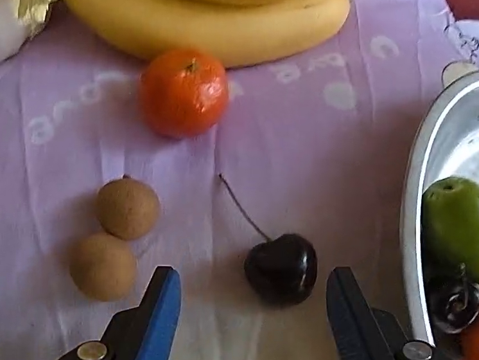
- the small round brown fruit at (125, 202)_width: 2.5 cm
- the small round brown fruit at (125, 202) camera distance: 14.2 cm
